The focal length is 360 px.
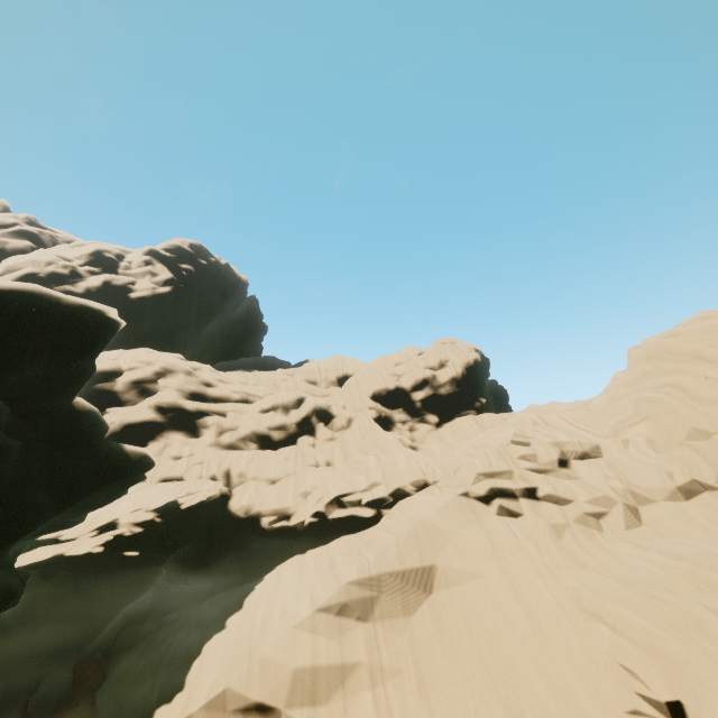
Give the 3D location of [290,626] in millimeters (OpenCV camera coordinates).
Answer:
(-2644, 10254, 13758)

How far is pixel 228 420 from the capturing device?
29.4 m

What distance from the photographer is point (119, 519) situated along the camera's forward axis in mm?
17891

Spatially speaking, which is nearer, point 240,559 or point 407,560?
point 407,560

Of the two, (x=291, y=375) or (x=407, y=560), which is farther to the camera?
(x=291, y=375)

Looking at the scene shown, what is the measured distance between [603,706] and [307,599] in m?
10.2

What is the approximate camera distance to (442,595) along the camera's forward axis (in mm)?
14375

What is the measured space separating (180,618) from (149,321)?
3889cm

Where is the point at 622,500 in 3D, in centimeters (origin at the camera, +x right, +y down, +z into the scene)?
(1184, 639, 1616)

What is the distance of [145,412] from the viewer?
29.3 m

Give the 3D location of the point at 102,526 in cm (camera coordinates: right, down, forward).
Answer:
(-1251, 818, 1752)

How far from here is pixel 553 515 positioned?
53.3 ft

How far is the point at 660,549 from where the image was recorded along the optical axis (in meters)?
13.6

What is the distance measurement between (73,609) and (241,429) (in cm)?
1367

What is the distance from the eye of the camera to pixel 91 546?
52.5ft

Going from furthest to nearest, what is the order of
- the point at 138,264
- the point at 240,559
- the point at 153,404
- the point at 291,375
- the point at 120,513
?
1. the point at 138,264
2. the point at 291,375
3. the point at 153,404
4. the point at 240,559
5. the point at 120,513

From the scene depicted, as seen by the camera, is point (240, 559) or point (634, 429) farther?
point (240, 559)

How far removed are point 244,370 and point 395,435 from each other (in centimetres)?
2689

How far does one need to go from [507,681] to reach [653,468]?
442 inches

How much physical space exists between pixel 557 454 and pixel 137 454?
60.7 ft

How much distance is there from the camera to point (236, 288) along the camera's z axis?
218ft

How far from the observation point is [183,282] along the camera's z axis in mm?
54062

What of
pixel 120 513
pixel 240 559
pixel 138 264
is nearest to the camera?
pixel 120 513
